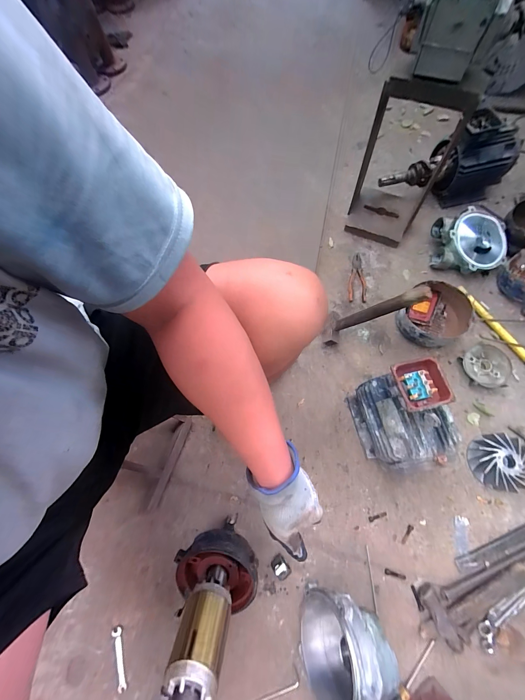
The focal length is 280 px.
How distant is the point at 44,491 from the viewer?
266 mm

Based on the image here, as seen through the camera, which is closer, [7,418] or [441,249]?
[7,418]

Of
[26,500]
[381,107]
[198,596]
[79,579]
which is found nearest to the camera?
[26,500]

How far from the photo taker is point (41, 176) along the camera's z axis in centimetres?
14.5

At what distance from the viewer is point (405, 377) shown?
0.62m

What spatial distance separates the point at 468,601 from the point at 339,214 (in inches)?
45.26

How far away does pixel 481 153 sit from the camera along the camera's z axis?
84.7cm

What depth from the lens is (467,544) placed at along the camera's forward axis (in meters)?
0.68

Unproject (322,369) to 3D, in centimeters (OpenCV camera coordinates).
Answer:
(18.4, 6.0, 85.1)

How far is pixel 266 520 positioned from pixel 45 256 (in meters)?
0.36

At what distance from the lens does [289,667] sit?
0.62m

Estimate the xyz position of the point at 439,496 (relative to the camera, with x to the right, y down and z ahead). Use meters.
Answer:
(0.461, 0.383, 0.725)

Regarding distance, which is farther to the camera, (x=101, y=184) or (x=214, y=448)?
(x=214, y=448)

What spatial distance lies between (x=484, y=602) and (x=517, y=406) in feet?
1.63

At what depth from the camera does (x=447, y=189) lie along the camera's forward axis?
94.4cm

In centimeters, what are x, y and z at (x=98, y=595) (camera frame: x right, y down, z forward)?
(-40.5, 60.5, 68.6)

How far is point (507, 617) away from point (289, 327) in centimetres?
87.9

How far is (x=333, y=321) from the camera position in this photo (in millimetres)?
863

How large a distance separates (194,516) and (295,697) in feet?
1.39

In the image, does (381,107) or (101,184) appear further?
(381,107)

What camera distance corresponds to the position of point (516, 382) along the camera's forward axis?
819mm

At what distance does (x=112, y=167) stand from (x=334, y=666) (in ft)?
2.95

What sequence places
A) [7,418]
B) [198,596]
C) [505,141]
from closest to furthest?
[7,418] < [198,596] < [505,141]
